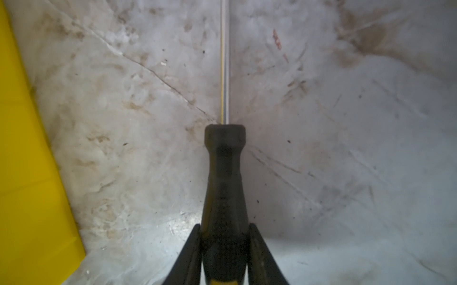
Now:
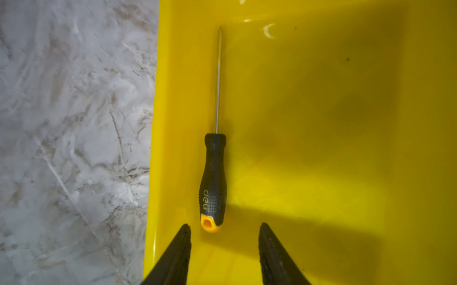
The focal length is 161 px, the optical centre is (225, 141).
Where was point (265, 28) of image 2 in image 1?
out of view
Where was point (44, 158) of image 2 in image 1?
out of view
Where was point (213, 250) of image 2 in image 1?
out of view
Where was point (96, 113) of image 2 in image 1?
out of view
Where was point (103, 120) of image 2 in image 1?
out of view
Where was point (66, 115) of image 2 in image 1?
out of view
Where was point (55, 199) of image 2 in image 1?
out of view
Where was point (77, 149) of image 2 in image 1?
out of view
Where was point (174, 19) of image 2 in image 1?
out of view
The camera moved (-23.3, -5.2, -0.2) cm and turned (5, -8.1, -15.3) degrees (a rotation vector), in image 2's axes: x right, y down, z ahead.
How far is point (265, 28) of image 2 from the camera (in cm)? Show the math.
Same point in image 1: out of view, so can't triangulate
Estimated depth ≈ 15.0 cm
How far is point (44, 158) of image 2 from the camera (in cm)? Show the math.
Same point in image 1: out of view, so can't triangulate
Estimated depth ≈ 26.7 cm
